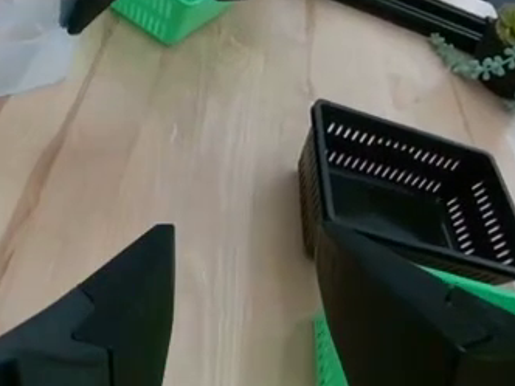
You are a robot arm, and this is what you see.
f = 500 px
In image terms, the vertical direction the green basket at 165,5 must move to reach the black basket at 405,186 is down.
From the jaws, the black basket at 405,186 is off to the right as seen in the photo.
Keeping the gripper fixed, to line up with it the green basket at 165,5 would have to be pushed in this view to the right.
